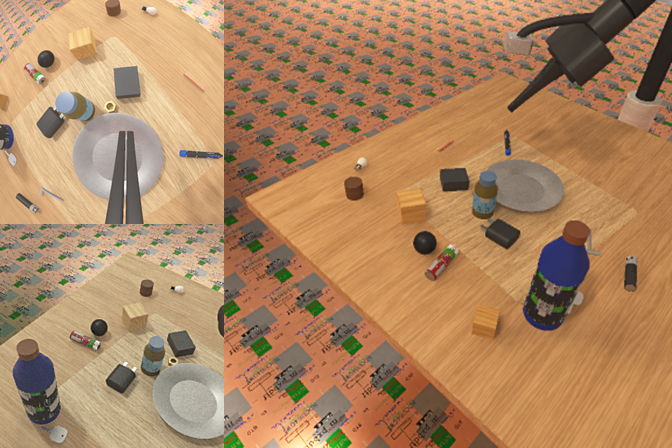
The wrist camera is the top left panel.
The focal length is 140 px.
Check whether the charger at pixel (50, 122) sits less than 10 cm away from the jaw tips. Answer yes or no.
no
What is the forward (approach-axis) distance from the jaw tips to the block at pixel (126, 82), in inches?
about 6 in
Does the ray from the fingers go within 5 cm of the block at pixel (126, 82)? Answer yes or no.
yes
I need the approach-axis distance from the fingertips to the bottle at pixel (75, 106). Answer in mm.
about 90 mm
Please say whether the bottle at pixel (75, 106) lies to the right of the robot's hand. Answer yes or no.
no
